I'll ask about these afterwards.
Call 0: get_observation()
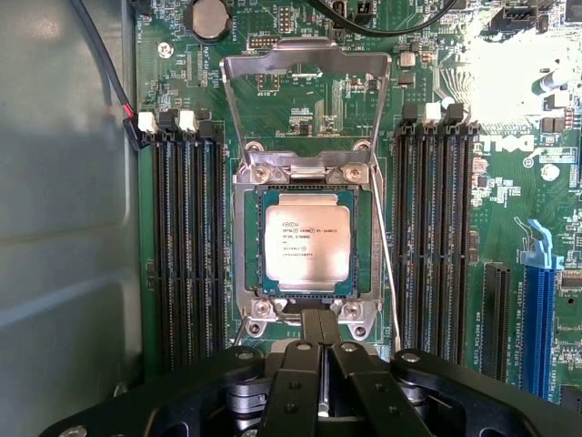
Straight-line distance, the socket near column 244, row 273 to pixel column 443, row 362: 114mm.
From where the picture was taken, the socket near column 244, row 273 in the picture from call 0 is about 191mm away.
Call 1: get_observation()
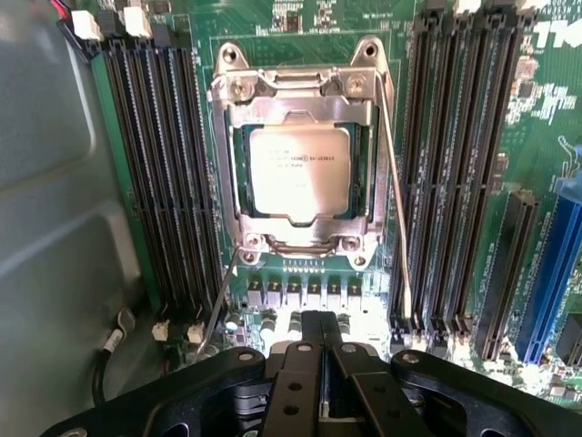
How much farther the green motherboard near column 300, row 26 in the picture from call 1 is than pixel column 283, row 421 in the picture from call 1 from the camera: 67mm.
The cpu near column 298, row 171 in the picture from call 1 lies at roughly 156mm from the camera.
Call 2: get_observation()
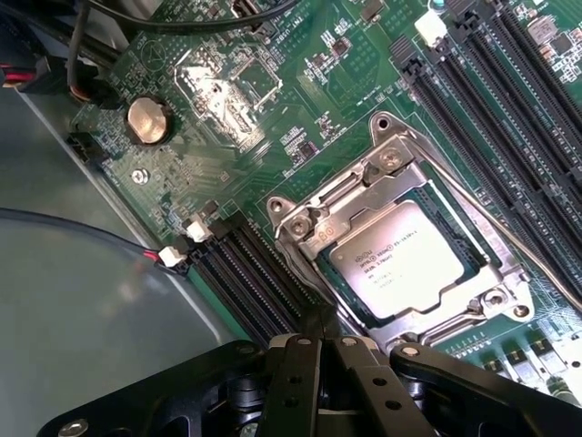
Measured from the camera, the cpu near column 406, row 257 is 145mm away.
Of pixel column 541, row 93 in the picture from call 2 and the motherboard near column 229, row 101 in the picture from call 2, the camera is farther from the motherboard near column 229, row 101 in the picture from call 2.
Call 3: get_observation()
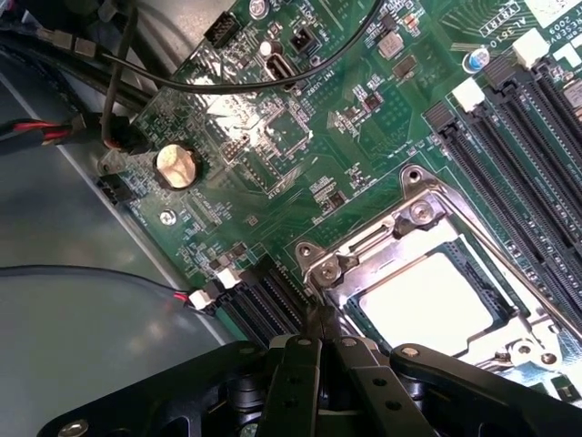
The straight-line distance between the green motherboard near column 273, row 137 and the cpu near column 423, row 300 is 93mm.
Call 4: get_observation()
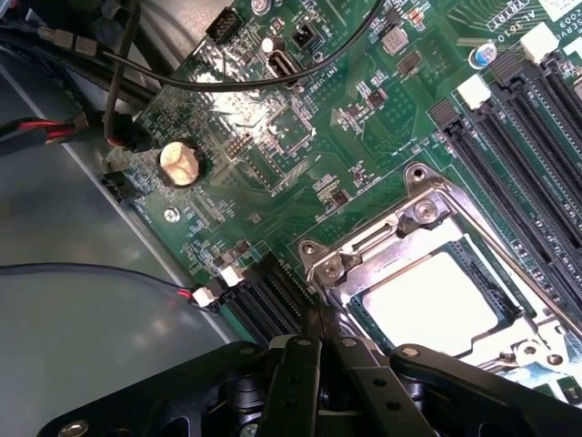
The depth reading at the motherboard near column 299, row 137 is 149mm.
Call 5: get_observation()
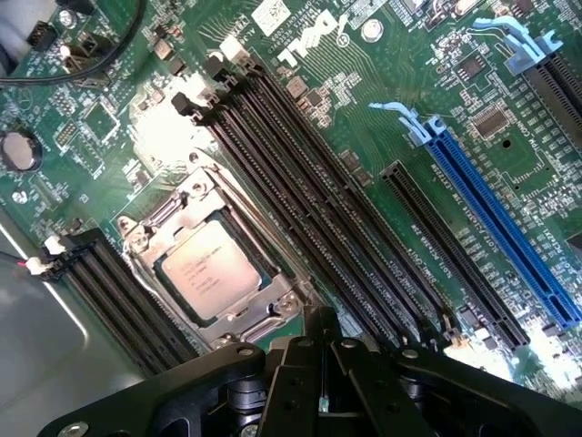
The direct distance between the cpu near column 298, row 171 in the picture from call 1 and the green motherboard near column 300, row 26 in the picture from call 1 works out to 57mm.
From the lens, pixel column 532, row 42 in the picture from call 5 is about 113mm away.
